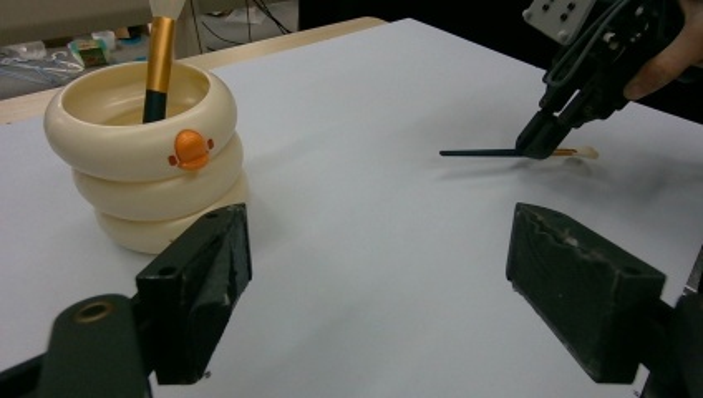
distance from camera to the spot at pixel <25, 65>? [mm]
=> ~1773 millimetres
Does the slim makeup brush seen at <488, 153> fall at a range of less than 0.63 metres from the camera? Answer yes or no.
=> Yes
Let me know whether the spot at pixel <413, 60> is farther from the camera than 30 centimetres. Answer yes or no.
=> Yes
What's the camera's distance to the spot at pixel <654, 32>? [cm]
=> ~24.3 centimetres
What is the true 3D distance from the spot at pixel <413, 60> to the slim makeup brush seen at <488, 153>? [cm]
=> ~24.7 centimetres
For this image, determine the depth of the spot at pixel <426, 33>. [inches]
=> ~23.9 inches
